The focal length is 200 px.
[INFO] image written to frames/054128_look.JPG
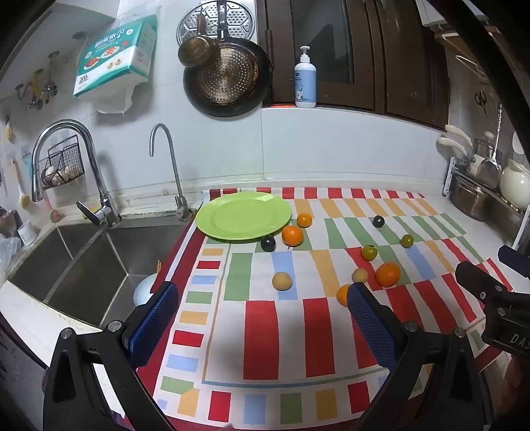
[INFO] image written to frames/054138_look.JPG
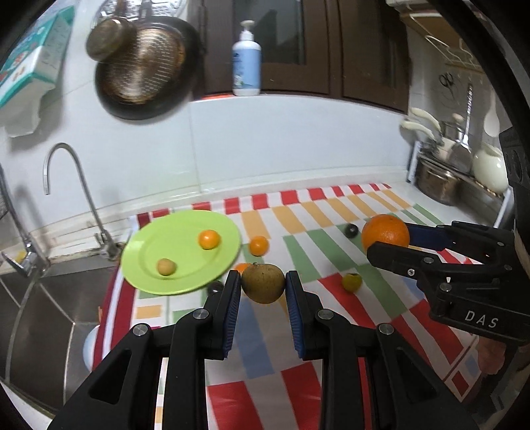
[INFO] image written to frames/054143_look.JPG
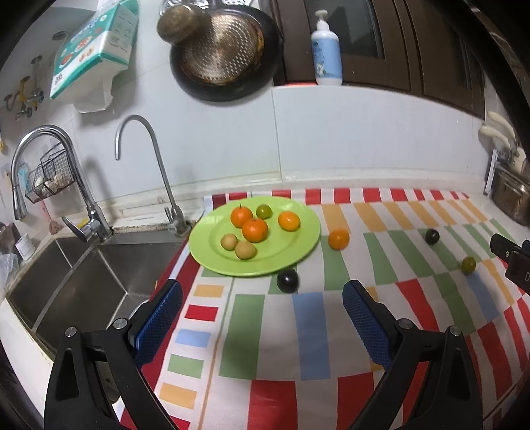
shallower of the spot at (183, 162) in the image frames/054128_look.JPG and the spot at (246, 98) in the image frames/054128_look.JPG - The spot at (246, 98) in the image frames/054128_look.JPG
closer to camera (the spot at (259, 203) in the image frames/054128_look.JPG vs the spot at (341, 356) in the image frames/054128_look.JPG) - The spot at (341, 356) in the image frames/054128_look.JPG
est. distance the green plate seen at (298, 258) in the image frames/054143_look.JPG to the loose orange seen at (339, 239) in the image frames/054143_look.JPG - 70 mm
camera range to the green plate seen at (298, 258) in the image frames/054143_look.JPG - 259 mm
